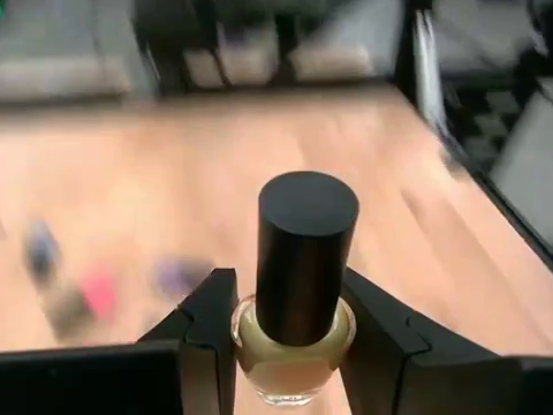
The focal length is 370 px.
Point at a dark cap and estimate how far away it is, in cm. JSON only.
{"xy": [308, 202], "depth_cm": 6.4}
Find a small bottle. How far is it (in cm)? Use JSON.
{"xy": [292, 321], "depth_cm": 7.1}
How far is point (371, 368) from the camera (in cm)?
7.2
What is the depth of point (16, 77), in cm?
60.7
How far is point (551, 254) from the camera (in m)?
0.335
